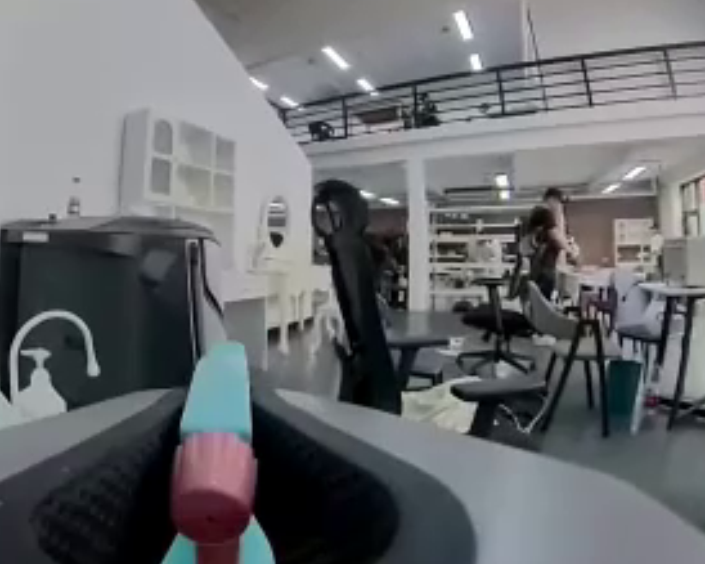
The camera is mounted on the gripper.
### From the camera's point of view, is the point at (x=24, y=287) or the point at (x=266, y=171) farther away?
The point at (x=266, y=171).

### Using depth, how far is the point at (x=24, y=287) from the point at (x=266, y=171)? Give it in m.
2.94 m.

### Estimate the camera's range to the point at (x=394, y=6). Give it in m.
5.55 m.

